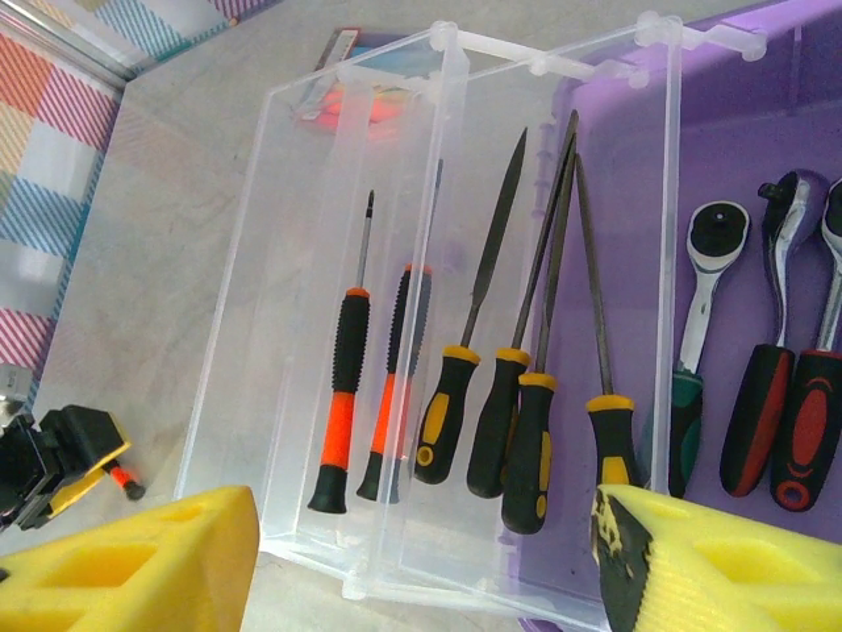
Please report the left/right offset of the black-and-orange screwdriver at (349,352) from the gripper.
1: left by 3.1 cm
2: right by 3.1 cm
1: left by 3.1 cm
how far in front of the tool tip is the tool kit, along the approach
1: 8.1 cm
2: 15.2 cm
2: 15.2 cm
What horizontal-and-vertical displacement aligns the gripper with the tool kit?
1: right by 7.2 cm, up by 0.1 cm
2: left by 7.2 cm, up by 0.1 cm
1: right by 7.2 cm, up by 0.1 cm
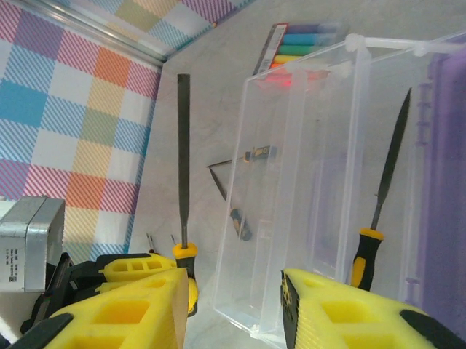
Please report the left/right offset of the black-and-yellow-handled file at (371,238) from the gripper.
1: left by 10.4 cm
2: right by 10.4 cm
2: right by 10.4 cm
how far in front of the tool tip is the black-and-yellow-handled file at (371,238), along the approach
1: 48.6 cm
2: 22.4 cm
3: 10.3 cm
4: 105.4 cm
3: 10.3 cm
